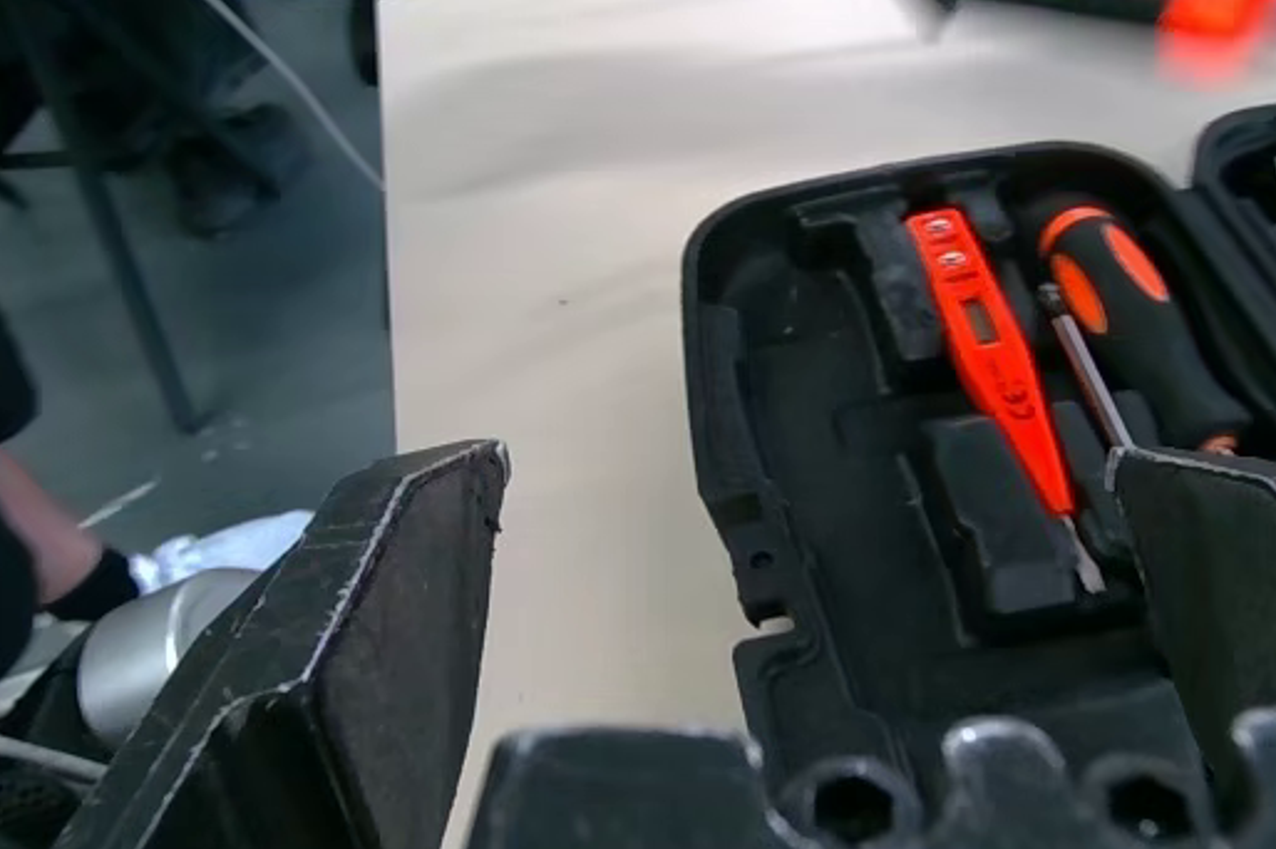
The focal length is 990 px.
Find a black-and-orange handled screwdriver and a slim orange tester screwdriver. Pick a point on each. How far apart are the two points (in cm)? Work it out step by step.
Black-and-orange handled screwdriver: at (1138, 333), depth ≈ 24.0 cm
Slim orange tester screwdriver: at (986, 353), depth ≈ 24.0 cm
Offset across the image ≈ 3.8 cm
Depth offset = 24.0 − 24.0 = 0.0 cm
Straight-line distance = √(offset across the image² + depth offset²) = √(3.8² + 0.0²) = 3.8 cm
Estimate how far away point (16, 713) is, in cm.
39.1
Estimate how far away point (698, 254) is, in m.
0.26
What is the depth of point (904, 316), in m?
0.25
